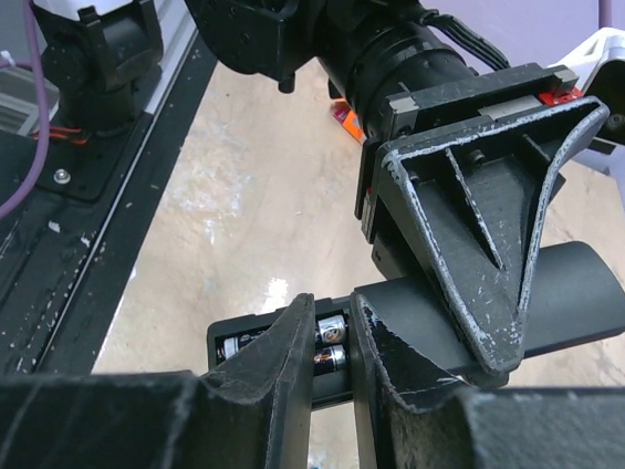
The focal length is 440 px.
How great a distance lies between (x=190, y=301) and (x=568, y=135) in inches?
13.32

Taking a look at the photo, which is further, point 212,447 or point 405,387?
point 405,387

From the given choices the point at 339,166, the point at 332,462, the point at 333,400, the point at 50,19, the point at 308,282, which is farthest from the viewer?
the point at 339,166

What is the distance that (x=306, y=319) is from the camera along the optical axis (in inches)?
4.54

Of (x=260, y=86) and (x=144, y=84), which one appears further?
(x=260, y=86)

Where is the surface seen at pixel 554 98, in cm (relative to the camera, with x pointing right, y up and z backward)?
(10.2, 5.7, -18.0)

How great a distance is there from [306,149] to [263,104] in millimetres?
82

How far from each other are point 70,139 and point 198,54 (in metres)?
0.210

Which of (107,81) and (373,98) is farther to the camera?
(107,81)

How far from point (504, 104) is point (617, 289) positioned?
3.32 inches

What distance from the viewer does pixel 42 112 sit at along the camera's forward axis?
363mm

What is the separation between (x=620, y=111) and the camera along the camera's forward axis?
7.87 inches

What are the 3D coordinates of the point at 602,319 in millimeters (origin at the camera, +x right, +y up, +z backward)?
(102, -30, -145)

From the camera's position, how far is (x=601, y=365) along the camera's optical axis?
1.753 feet

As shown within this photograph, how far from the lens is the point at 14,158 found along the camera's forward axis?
1.365 ft

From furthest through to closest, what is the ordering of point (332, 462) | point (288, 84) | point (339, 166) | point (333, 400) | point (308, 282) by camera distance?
point (339, 166), point (308, 282), point (332, 462), point (288, 84), point (333, 400)

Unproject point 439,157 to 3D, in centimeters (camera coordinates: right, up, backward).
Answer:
(4.7, 2.8, -15.9)

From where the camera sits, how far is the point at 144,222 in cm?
43.6

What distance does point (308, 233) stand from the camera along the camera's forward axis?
48.9 cm

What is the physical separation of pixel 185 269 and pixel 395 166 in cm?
31.7

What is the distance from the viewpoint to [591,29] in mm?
587

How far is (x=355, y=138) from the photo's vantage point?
583 mm

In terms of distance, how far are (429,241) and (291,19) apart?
0.147 metres
